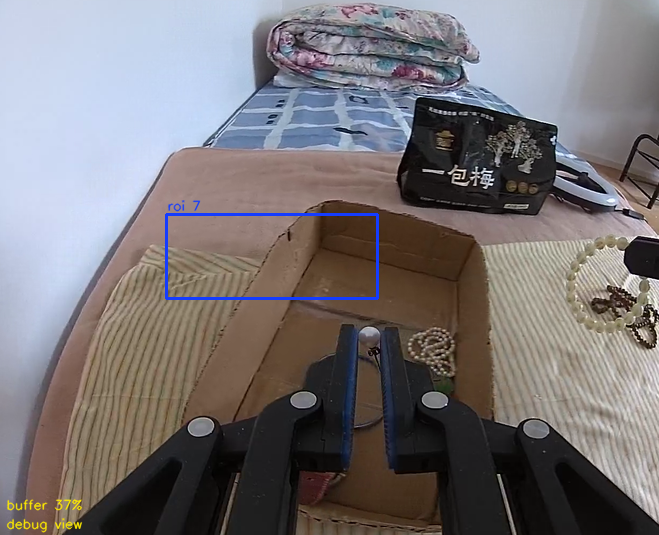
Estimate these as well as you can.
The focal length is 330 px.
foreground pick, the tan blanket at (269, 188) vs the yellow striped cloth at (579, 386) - the yellow striped cloth
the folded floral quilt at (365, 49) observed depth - 93.1 centimeters
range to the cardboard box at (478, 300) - 25.3 centimeters
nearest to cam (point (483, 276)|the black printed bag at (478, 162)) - point (483, 276)
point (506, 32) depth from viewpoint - 116.3 centimeters
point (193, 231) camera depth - 38.3 centimeters
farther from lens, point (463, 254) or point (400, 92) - point (400, 92)
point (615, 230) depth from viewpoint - 42.8 centimeters
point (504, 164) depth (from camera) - 40.7 centimeters
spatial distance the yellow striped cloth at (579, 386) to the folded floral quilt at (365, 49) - 110.8 centimeters
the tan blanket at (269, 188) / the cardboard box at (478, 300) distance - 33.1 centimeters
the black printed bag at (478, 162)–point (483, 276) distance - 22.8 centimeters
